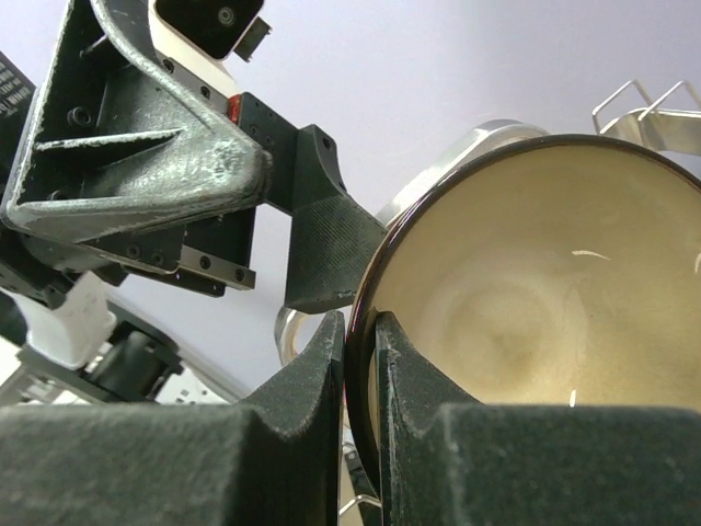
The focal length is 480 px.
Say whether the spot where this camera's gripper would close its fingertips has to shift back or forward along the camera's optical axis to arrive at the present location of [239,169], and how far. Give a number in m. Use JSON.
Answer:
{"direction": "back", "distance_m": 0.035}

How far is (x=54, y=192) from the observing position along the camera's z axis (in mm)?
147

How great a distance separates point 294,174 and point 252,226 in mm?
35

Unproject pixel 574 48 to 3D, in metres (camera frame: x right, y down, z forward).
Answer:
(0.280, -0.267, 0.585)

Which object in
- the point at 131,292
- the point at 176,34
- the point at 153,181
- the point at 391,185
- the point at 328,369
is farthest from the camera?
the point at 131,292

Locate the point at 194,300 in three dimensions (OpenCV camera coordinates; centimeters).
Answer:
(-27.1, 6.6, 83.5)

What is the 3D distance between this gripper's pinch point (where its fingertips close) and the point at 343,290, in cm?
6.1

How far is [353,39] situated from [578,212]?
502 mm

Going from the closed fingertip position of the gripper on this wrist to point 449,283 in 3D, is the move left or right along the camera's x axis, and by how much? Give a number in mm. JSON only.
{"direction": "right", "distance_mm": 32}

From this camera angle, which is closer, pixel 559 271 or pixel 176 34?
pixel 559 271

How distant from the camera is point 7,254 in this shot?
10.57 inches

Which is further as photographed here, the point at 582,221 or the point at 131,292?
the point at 131,292

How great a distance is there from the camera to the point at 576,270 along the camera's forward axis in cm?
17.9

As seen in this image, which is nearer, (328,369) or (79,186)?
(328,369)

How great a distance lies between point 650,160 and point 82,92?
0.617 feet

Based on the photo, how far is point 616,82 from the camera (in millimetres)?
604

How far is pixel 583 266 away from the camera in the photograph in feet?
0.58

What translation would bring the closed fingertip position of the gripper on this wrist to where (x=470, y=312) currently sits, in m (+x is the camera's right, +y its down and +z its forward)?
(0.041, 0.001, 0.026)

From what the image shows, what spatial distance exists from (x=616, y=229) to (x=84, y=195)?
18.0 centimetres

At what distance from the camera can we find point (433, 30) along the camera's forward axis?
0.58m

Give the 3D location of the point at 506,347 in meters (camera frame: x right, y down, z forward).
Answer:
(0.061, 0.033, 0.181)

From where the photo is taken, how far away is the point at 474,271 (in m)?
0.17

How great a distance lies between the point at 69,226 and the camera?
0.470 ft

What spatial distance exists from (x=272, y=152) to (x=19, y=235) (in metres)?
0.15

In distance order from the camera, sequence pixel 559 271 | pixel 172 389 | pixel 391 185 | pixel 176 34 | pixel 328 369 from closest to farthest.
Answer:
pixel 328 369
pixel 559 271
pixel 176 34
pixel 172 389
pixel 391 185

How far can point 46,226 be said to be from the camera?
0.14 m

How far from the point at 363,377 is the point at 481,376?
9.5 cm
